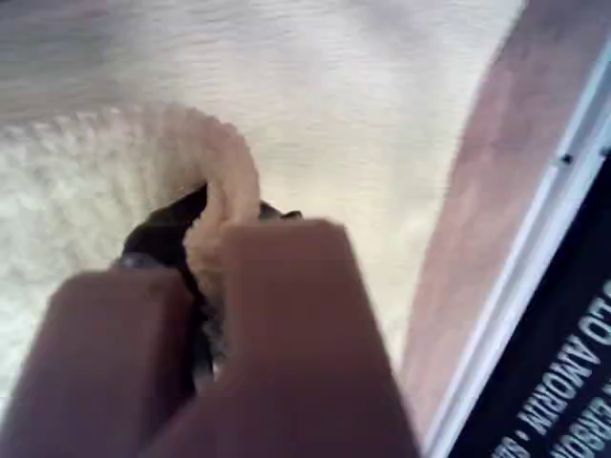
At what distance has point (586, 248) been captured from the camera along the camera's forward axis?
1.289ft

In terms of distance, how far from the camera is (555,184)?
0.32 m

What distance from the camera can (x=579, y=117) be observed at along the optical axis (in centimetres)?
28.8

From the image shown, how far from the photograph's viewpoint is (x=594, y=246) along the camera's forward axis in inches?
15.27
